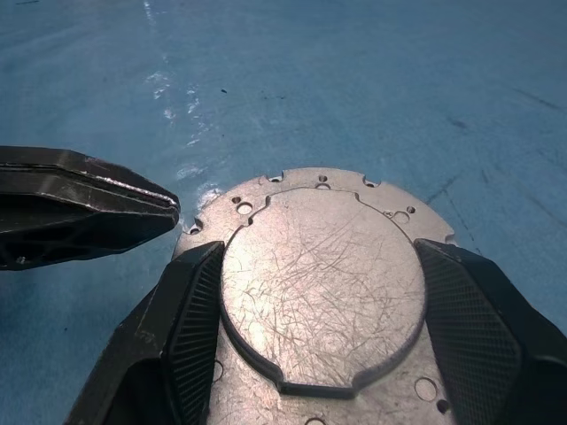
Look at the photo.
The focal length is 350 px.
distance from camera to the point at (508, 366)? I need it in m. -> 0.06 m
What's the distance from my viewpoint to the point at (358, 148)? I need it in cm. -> 20 cm
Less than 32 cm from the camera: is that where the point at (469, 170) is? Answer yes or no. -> yes
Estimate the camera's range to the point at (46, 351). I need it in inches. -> 5 in
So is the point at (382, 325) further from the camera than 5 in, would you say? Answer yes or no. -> no
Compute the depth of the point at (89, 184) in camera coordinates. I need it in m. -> 0.09 m
